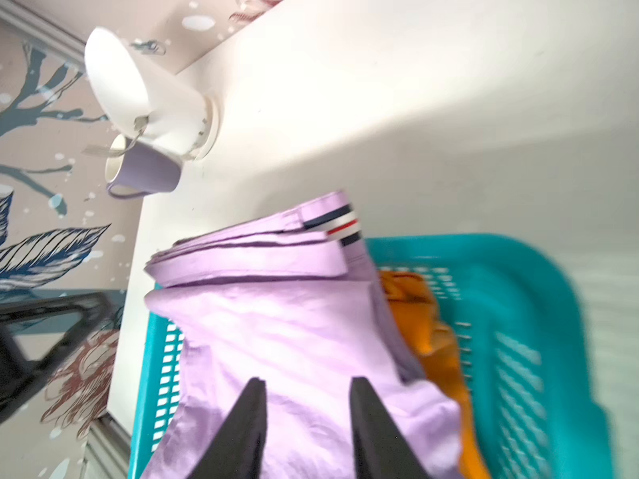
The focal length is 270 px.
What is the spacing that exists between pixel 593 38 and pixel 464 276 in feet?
0.68

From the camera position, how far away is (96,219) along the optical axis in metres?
0.58

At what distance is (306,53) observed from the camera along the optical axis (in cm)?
37.1

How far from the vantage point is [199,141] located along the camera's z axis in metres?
0.45

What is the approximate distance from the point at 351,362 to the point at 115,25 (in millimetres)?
699

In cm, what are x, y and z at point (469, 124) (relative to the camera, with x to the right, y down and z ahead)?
(13.2, -9.5, 24.7)

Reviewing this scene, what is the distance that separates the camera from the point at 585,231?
197 millimetres

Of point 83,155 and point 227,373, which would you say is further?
point 83,155

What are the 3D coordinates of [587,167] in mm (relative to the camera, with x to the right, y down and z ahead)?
(188, -47, 202)

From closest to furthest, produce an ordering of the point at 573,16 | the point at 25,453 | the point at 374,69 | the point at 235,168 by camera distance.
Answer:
the point at 573,16
the point at 374,69
the point at 235,168
the point at 25,453

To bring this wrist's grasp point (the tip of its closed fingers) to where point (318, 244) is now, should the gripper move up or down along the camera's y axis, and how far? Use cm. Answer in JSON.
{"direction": "up", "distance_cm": 4.8}

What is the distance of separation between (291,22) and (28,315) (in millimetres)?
447

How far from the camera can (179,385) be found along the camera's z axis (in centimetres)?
26.1

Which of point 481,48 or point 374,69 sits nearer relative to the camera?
point 481,48

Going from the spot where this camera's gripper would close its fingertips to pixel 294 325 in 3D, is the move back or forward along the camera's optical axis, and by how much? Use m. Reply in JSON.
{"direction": "forward", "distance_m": 0.063}

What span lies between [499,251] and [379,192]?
157 mm

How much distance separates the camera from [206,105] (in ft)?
1.50

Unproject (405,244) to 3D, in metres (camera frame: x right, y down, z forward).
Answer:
(0.049, 0.003, 0.157)

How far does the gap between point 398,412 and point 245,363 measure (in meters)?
0.12

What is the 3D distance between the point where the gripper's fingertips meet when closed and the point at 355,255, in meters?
0.07

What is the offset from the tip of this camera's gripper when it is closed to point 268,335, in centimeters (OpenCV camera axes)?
(-2.8, 0.7, 7.5)

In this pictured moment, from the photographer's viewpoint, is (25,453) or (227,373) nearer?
(227,373)

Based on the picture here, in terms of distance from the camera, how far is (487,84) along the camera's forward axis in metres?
0.24

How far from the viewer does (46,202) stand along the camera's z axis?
514 millimetres

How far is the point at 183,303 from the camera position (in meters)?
0.20

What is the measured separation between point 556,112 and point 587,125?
0.83 inches

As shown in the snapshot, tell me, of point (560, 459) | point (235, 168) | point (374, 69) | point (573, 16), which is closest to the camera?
point (560, 459)
